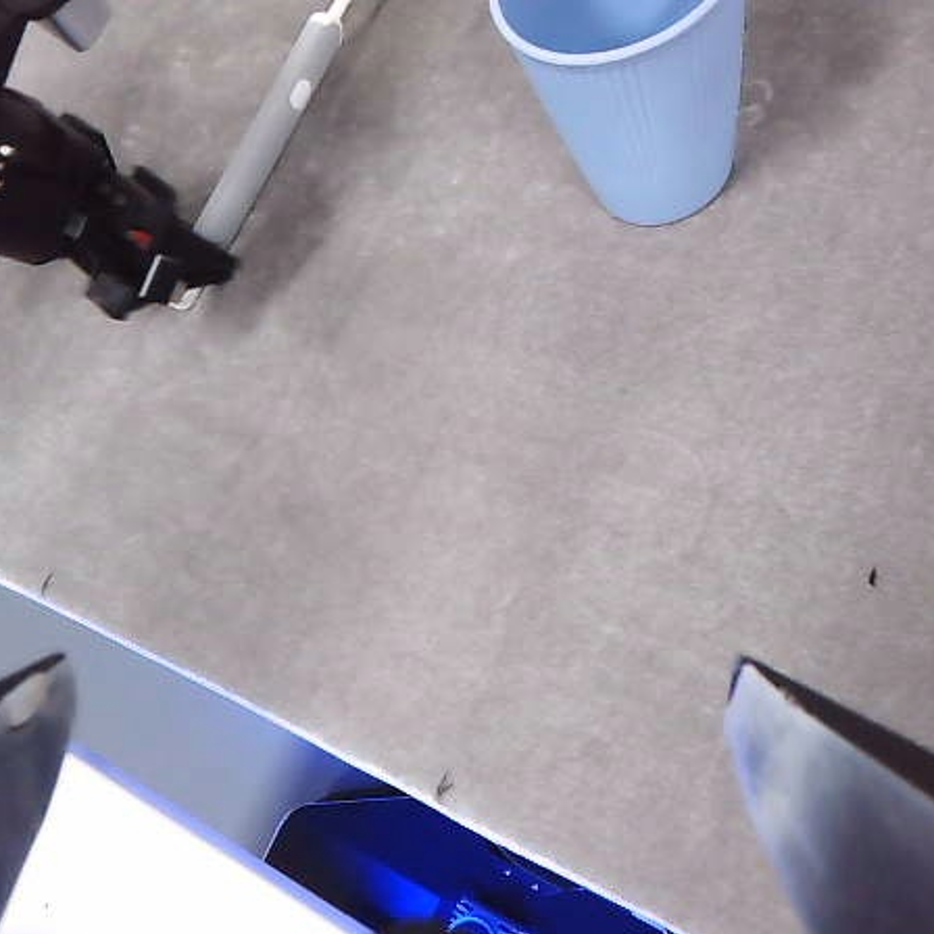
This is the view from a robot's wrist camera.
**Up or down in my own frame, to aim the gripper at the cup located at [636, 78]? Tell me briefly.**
Move up.

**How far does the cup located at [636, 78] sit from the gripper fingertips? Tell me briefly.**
The cup located at [636, 78] lies roughly 236mm from the fingertips.

